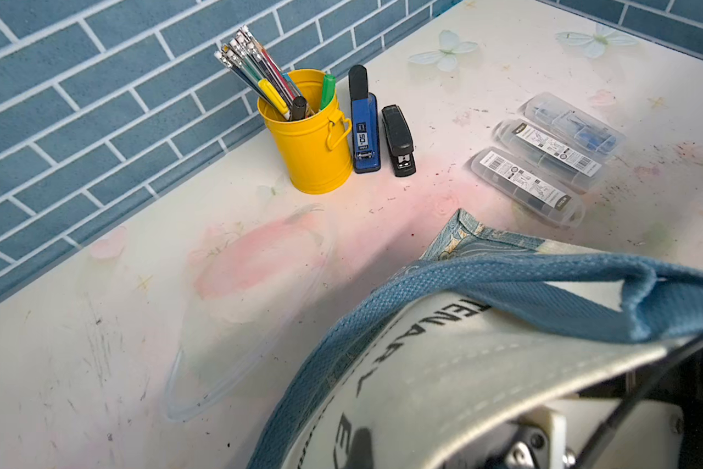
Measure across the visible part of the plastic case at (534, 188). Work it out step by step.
Real size ≈ 14.3 cm
Edge pixels: (479, 152), (581, 219)
Size in pixels = sqrt((581 - 479)^2 + (219 - 152)^2) = 122 px
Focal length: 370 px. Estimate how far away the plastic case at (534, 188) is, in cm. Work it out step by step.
Distance from the camera = focal length * real size / size in pixels = 370 * 14.3 / 122 = 43.4 cm
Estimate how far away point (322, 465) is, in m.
0.115
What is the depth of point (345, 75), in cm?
66.5
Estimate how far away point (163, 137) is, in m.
0.525
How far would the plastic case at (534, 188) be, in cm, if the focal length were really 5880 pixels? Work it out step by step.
Distance from the camera = focal length * real size / size in pixels = 5880 * 14.3 / 122 = 689.2 cm
